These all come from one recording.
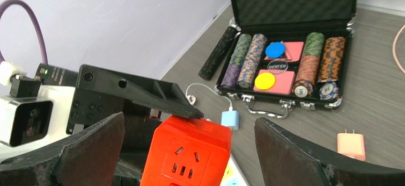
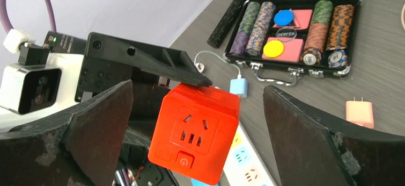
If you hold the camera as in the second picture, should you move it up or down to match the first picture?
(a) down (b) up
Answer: b
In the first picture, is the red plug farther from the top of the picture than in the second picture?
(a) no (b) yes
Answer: b
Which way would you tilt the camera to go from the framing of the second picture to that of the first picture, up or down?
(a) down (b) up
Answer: b
